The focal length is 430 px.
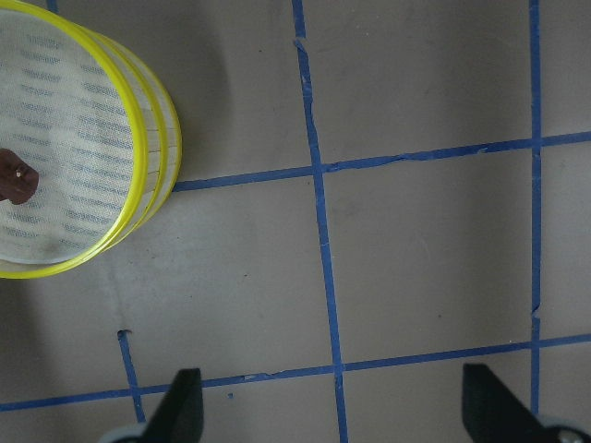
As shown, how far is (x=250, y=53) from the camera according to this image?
0.436 metres

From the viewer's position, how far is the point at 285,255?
0.482 meters

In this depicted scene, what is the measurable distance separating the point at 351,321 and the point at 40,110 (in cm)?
37.7

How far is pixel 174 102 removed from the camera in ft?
1.462

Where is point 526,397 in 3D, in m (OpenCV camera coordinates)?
(0.281, 0.216, 0.524)

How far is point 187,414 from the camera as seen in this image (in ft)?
0.418

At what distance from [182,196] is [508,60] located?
1.213 feet

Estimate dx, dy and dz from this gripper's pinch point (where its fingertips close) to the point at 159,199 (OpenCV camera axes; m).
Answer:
(-0.147, -0.079, 0.259)

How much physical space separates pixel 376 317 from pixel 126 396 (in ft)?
1.030

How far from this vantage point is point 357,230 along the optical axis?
0.477 metres

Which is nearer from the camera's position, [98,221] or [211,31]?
[98,221]

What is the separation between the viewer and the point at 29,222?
38.4 cm

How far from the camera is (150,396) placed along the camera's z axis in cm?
51.8

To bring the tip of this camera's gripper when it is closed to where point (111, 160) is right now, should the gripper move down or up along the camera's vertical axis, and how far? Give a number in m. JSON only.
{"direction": "up", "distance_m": 0.111}

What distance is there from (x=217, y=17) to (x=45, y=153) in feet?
0.683

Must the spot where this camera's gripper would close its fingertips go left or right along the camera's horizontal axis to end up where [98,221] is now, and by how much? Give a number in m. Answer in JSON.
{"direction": "left", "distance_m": 0.189}

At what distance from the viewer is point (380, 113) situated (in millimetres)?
451

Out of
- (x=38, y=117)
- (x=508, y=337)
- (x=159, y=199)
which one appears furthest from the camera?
(x=508, y=337)

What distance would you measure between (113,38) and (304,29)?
0.193 meters

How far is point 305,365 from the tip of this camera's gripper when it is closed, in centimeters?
37.0

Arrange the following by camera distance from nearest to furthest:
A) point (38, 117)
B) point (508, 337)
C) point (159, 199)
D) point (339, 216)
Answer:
point (38, 117)
point (159, 199)
point (339, 216)
point (508, 337)

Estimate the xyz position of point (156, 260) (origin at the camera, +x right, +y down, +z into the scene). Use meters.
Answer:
(-0.158, 0.044, 0.481)

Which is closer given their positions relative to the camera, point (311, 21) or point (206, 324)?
point (311, 21)

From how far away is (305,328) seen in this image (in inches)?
19.74

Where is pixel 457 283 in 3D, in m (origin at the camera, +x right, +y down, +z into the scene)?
(0.183, 0.071, 0.492)

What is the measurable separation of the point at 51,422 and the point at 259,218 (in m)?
0.365

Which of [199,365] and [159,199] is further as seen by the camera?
[199,365]
